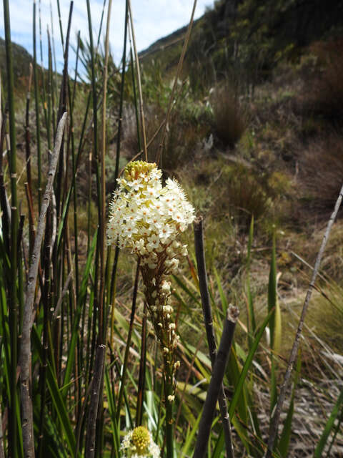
(1) The green flower stalk at column 156, row 253 width, in centimetres? No need to be exact.
Solution: 6 centimeters.
(2) Distance of the yellow-green flower center at column 138, row 169 from the lens, in centimetres? No need to be exact.
Solution: 28 centimeters.
(3) Which is nearest the camera out of the green grass blade at column 78, row 314 and the thin bare twig at column 94, row 401?
Solution: The thin bare twig.
